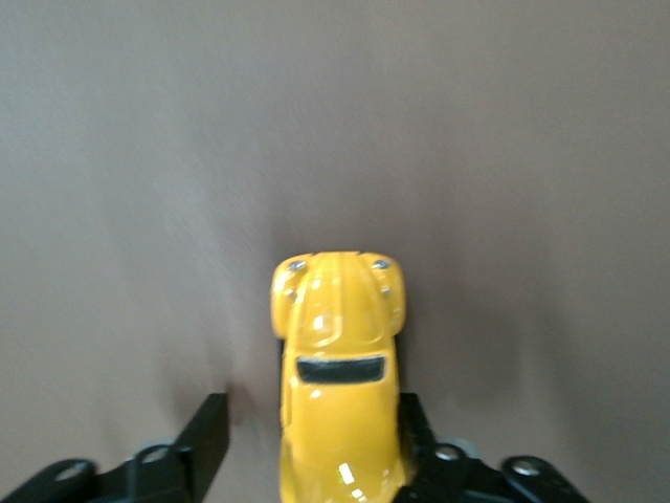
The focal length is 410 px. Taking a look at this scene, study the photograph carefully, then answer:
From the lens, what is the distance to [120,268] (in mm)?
157

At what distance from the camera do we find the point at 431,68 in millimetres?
159

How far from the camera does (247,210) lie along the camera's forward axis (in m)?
0.158

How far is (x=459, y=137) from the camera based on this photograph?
159mm

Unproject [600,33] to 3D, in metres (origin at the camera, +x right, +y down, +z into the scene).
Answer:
(0.104, -0.089, 0.160)

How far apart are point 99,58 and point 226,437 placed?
6.04 inches

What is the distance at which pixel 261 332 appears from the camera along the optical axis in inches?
6.23

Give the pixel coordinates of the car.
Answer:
[337,346]

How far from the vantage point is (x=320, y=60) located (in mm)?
157

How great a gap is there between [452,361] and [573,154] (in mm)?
95

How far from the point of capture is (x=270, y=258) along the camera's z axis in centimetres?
15.8

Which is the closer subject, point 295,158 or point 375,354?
point 375,354

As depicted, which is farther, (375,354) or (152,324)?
(152,324)

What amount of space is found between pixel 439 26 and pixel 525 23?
3.4 centimetres

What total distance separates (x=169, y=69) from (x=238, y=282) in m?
0.087

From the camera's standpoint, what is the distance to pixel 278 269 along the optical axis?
0.140 m

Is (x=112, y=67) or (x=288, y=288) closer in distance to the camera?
(x=288, y=288)

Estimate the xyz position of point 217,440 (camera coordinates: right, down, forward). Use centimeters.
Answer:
(-4.3, 6.5, 14.2)
